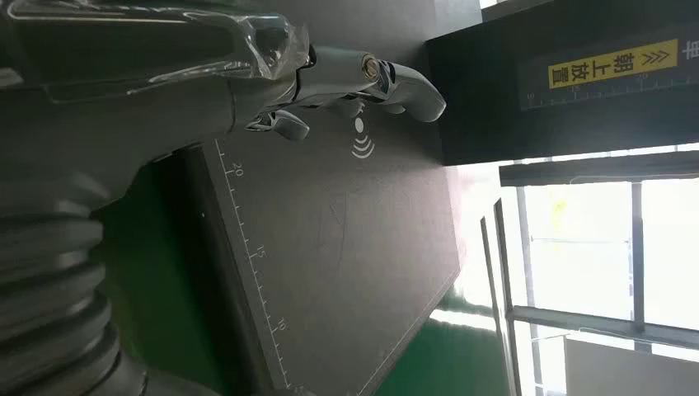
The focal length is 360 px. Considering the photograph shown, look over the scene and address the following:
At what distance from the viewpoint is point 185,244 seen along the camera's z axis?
6.34 inches

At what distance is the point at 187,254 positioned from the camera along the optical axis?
16.2 centimetres
